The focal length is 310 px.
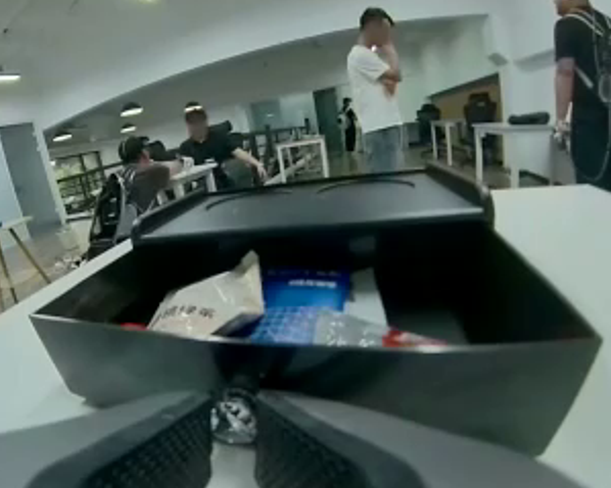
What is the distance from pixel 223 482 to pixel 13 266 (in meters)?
4.455

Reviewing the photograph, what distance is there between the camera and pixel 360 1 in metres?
3.359

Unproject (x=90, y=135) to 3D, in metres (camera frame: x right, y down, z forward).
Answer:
(-3.913, -2.063, 4.651)

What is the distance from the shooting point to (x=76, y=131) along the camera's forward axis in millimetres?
4545

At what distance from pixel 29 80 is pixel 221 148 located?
16.769ft

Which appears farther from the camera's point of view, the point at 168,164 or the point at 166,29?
the point at 166,29

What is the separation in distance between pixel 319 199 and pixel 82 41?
598.9cm

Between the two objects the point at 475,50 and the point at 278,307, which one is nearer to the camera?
the point at 278,307

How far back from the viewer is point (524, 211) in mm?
393

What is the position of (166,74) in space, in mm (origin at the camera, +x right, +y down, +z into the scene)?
(-1967, -2552, 3895)

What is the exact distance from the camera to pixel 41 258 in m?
2.906

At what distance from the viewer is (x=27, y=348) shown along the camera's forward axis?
0.204 m

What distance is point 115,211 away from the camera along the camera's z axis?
1.620 m

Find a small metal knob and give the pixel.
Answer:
[236,417]

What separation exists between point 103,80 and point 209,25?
6.647 ft

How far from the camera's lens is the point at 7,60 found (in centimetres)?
321.4

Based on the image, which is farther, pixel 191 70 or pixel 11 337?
pixel 191 70

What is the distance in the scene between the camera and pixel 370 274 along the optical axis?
0.191 metres

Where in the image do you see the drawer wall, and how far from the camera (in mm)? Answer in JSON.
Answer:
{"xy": [399, 380], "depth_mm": 110}

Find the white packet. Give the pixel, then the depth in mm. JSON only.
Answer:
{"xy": [209, 303], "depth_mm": 150}
